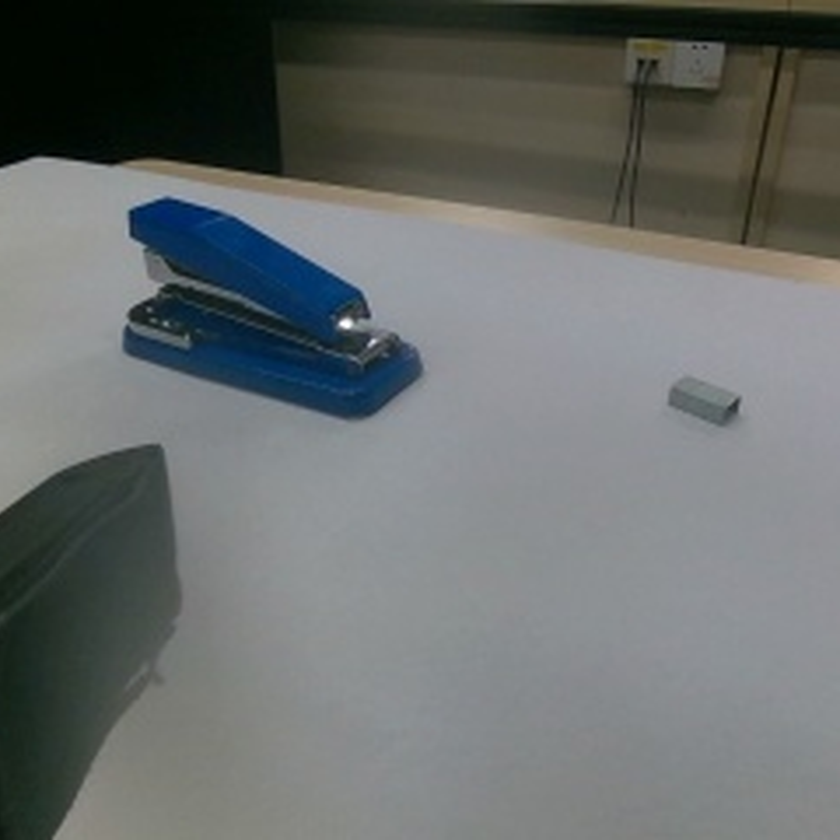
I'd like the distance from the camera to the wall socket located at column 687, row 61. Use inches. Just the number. 52.9
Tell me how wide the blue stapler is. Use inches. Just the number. 2.2
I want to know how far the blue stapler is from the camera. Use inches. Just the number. 12.2
